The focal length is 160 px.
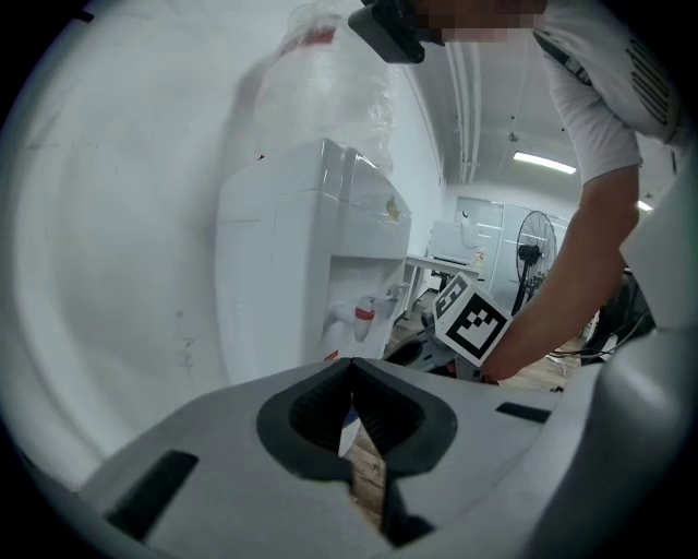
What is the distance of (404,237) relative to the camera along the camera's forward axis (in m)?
0.330

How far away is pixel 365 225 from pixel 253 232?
12.1 cm

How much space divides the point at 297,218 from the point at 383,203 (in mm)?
124

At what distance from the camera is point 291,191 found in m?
0.122

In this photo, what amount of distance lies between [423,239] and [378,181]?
1.925 m

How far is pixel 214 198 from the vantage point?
226mm

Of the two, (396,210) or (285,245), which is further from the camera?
(396,210)

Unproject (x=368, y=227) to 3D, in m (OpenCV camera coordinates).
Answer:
(0.021, -0.058, 0.182)

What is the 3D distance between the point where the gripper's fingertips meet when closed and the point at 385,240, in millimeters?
175

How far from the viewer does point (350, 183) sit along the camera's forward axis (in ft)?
0.437

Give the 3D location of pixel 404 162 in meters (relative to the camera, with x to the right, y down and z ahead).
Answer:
(0.385, -0.824, 0.992)

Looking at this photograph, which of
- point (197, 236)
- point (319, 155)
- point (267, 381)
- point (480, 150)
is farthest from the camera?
point (480, 150)

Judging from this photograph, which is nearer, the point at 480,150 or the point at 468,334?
the point at 468,334

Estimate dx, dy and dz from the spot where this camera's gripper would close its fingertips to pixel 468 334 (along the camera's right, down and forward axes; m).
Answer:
(0.118, 0.006, 0.038)

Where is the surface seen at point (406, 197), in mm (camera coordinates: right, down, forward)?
(431, -621, 1144)

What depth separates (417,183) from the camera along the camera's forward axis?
1.307 metres

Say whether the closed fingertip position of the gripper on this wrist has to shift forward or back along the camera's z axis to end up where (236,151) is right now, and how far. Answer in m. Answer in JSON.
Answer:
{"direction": "forward", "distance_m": 0.101}

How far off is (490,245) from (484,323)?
3986mm

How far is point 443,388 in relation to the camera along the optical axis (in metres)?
0.062

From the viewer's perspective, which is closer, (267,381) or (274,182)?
(267,381)

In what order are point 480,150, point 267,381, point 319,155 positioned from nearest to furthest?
point 267,381
point 319,155
point 480,150

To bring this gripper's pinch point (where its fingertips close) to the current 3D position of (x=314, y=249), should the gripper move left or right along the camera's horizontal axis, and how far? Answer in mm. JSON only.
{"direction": "left", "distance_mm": 35}

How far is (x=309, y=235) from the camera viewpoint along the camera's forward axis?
0.119m

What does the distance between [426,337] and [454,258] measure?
0.954 metres

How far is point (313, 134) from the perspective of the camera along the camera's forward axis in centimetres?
19.0

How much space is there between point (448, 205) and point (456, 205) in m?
0.175

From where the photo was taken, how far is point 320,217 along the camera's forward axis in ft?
0.387
